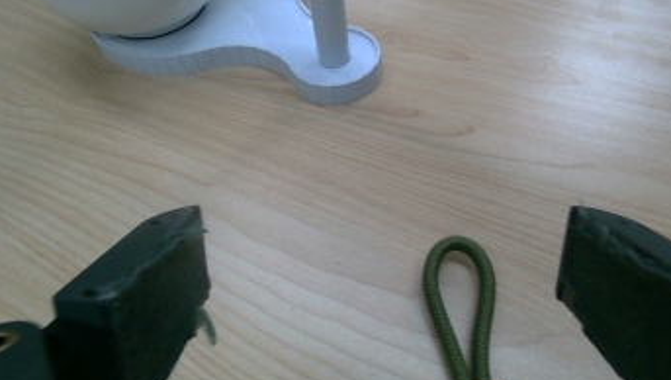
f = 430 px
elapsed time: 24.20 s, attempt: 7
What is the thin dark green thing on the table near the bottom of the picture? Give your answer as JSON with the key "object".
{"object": "looped cord"}
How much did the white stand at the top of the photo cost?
I can't tell its price from the photo.
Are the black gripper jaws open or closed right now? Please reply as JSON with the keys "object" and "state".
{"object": "gripper jaws", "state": "open"}
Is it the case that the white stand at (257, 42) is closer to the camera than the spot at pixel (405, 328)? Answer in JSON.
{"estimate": false}
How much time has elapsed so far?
24.20 s
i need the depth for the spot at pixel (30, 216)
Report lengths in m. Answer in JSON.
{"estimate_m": 0.24}
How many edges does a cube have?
12 edges
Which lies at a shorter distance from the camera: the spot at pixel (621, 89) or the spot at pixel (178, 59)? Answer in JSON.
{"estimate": "spot at pixel (621, 89)"}
